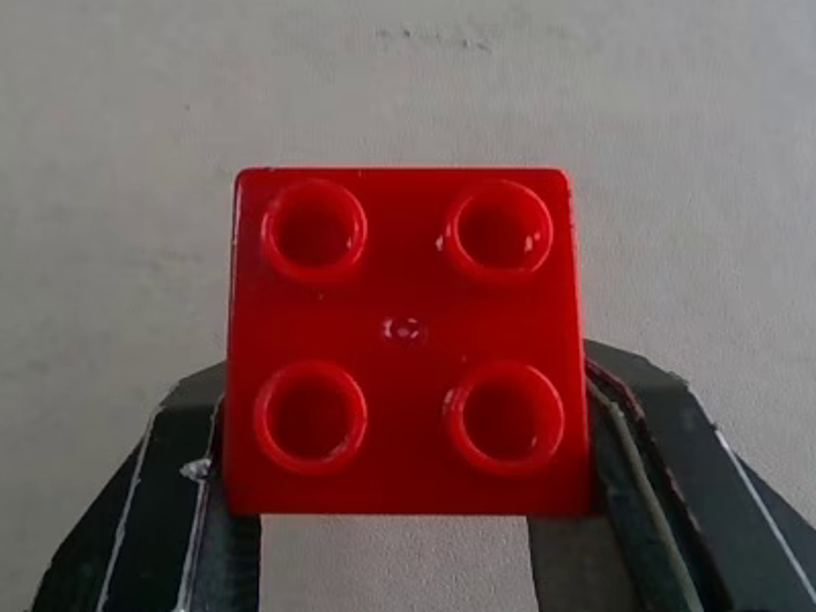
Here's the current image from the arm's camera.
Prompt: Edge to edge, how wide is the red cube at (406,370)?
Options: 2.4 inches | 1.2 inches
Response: 1.2 inches

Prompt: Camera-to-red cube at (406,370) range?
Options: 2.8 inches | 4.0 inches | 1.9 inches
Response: 2.8 inches

